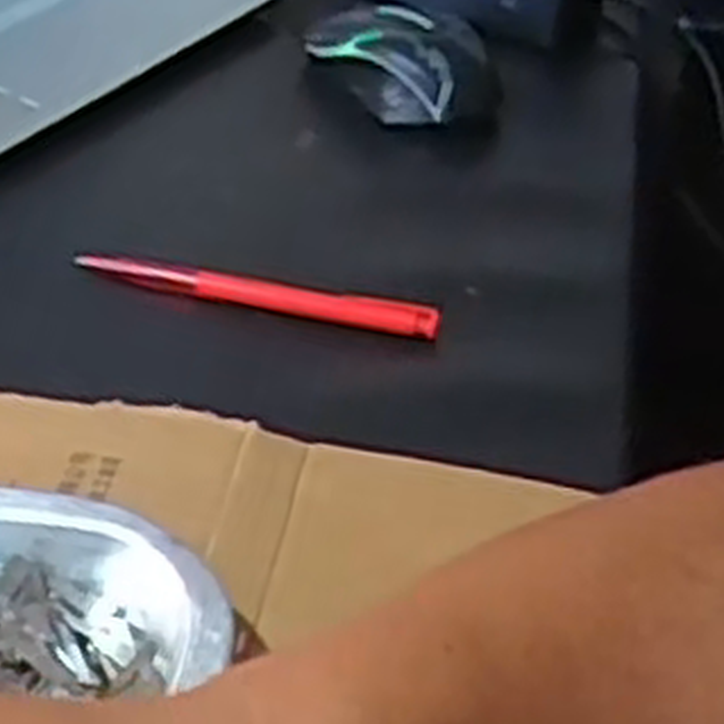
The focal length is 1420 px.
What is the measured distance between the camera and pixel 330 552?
1.448ft

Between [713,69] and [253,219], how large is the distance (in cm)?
33.2

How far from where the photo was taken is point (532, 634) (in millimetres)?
305

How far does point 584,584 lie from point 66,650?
143 millimetres

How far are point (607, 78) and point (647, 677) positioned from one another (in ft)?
1.532

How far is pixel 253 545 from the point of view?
438 millimetres

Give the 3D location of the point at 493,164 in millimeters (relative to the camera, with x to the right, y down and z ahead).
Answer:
(56, -84, 623)

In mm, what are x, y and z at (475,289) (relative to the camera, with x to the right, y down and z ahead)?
(44, -28, 559)

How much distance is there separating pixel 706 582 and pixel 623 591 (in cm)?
2.1

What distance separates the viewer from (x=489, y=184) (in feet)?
2.016

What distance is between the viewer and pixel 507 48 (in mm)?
722

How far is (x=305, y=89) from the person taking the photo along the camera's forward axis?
2.230 feet

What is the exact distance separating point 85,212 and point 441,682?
34.3 centimetres

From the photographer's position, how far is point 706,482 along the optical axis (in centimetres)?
36.9

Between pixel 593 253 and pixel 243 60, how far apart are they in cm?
20.0

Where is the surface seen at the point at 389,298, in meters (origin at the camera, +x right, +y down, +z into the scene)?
(0.010, -0.024, 0.539)

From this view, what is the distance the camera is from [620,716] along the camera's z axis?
12.07 inches

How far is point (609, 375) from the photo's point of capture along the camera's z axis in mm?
531
